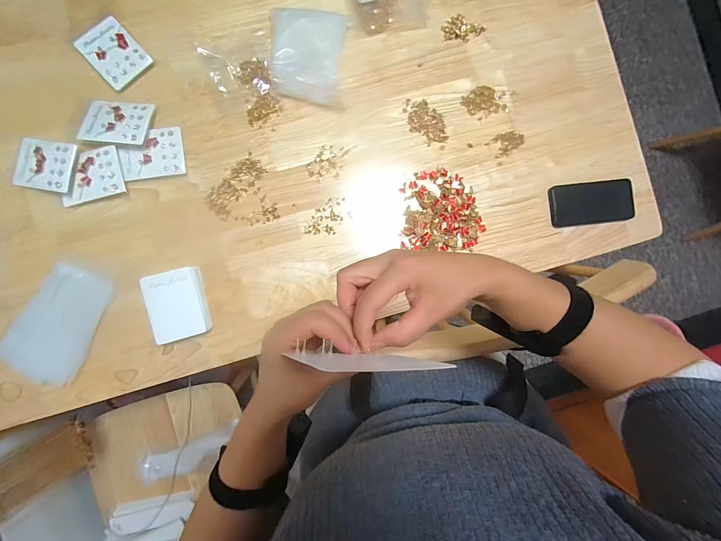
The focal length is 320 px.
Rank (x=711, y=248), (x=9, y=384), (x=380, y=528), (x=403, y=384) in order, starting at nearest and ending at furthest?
1. (x=380, y=528)
2. (x=403, y=384)
3. (x=9, y=384)
4. (x=711, y=248)

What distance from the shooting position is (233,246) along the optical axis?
0.55 m

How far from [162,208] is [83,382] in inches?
12.44

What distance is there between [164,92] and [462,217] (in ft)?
1.85

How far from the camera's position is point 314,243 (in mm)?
558

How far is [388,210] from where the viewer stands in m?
0.57

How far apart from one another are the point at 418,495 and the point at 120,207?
618 millimetres

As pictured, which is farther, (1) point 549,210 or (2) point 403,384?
(1) point 549,210

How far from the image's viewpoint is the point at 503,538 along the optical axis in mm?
185

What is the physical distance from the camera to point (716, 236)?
1352 millimetres

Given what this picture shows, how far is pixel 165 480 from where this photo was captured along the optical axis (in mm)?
806

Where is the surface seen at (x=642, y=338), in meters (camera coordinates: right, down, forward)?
(0.237, 0.057, 0.270)

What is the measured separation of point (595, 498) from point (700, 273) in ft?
5.91

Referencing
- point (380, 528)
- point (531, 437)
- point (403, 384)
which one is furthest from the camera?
point (403, 384)

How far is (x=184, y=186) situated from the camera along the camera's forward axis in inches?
21.72

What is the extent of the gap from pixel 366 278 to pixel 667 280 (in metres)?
1.77

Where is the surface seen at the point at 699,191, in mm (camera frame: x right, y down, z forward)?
(1484, -343, 1399)

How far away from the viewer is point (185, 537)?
30.2 centimetres

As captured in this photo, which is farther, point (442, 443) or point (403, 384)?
point (403, 384)

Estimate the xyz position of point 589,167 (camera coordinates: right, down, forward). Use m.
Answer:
(0.427, -0.191, 0.596)

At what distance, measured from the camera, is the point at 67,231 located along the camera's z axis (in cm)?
54.9

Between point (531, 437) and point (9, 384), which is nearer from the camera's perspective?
point (531, 437)

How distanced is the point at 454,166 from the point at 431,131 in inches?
2.93
